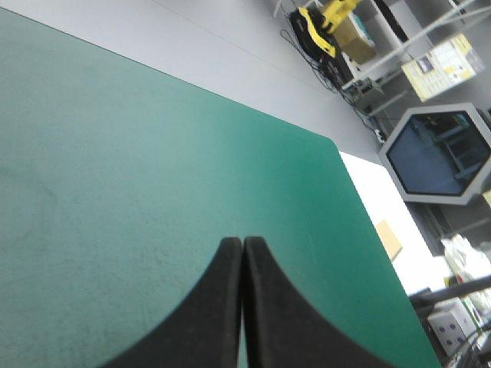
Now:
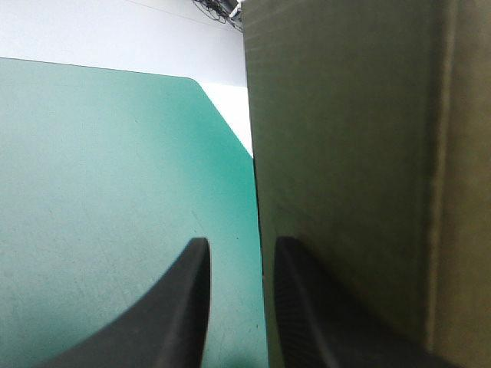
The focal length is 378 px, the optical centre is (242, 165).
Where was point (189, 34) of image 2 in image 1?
[302, 96]
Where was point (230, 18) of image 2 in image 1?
[342, 90]
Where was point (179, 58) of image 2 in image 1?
[289, 116]
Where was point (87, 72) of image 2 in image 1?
[259, 116]
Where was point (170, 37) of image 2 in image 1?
[286, 96]
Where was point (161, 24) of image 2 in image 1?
[281, 82]
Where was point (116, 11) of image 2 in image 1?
[247, 65]
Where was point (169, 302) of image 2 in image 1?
on the gripper
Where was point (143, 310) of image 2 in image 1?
on the gripper
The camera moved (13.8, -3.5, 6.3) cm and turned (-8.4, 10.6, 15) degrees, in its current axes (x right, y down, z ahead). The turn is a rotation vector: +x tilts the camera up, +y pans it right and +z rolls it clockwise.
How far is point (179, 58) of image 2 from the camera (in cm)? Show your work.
In image 1: (289, 116)
Lens distortion: small
Corrected for the turn = (289, 116) rotated by (8.4, -10.6, -15) degrees = (198, 57)
Disparity in x = 198 - 179 = 19 px
Pixels from centre = 198 - 242 = -44 px
Depth = (focal length × move right - pixels from centre × move ahead) / disparity = (378 × 13.8 - (-44) × 6.3) / 19 = (5216.4 - (-277.2)) / 19 = 5493.6 / 19 = 289.1 cm
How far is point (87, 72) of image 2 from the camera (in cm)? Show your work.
In image 1: (259, 116)
Lens distortion: small
Corrected for the turn = (259, 116) rotated by (8.4, -10.6, -15) degrees = (167, 64)
Disparity in x = 167 - 87 = 80 px
Pixels from centre = 167 - 242 = -75 px
Depth = (focal length × move right - pixels from centre × move ahead) / disparity = (378 × 13.8 - (-75) × 6.3) / 80 = (5216.4 - (-472.5)) / 80 = 5688.9 / 80 = 71.1 cm
